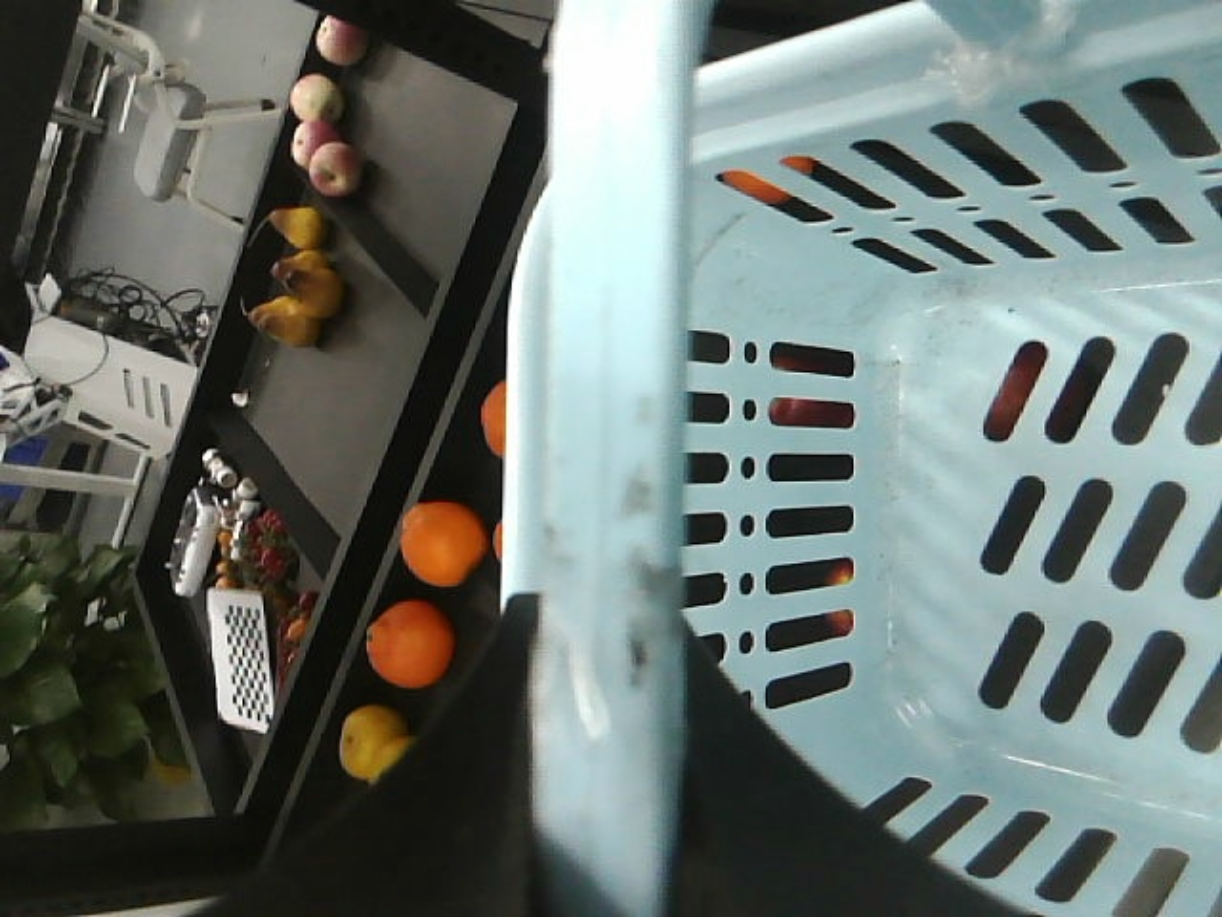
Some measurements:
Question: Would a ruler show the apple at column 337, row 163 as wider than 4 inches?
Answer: no

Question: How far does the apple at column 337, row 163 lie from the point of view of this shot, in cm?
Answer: roughly 142.7 centimetres

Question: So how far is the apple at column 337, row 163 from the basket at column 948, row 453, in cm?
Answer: roughly 128.9 centimetres

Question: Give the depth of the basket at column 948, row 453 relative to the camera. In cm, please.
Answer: roughly 30.6 centimetres

